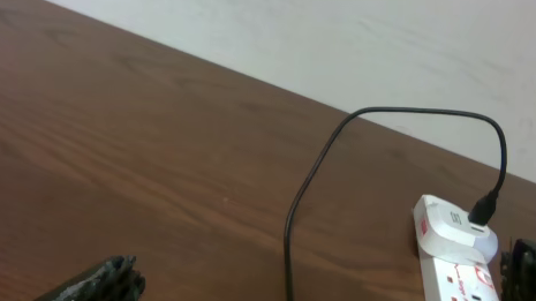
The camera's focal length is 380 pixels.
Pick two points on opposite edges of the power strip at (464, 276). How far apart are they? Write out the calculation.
Physical span ≈ 6.0 cm
Endpoints: (423, 282), (489, 273)
Span in pixels = √((489 - 423)² + (282 - 273)²) = 67 px
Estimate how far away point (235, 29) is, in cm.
59.7
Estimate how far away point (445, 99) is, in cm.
59.4
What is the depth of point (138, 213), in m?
0.308
